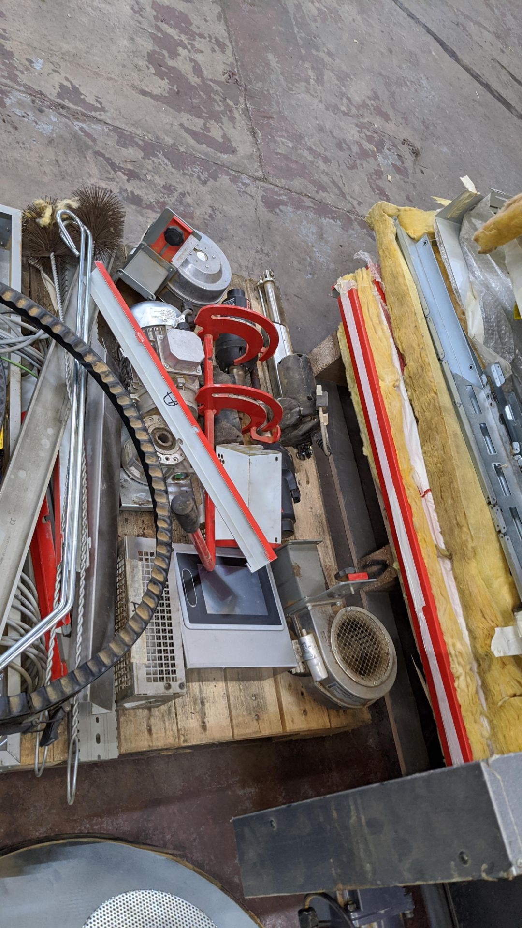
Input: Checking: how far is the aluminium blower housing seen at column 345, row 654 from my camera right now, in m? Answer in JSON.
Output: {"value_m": 1.610}
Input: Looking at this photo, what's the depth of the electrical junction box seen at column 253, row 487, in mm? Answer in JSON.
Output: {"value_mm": 1662}
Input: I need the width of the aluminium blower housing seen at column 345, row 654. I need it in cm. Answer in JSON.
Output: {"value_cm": 21.8}
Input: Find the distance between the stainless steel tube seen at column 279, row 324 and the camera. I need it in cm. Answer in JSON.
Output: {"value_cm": 202.2}
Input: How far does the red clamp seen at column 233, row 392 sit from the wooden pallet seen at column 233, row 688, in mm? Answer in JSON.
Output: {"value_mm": 553}
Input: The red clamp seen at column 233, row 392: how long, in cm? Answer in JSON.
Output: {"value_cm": 51.8}
